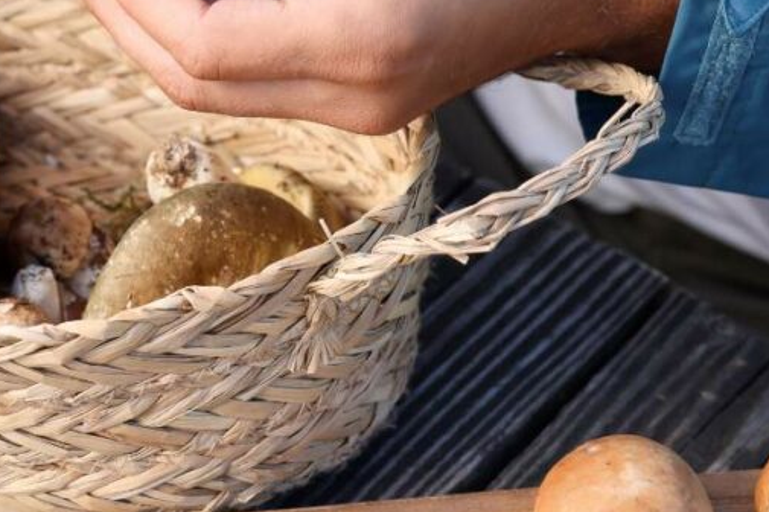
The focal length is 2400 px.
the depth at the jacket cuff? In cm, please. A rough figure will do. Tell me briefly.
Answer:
I'd say 79 centimetres.
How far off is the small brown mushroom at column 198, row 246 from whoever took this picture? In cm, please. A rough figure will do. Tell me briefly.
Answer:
Looks like 78 centimetres.
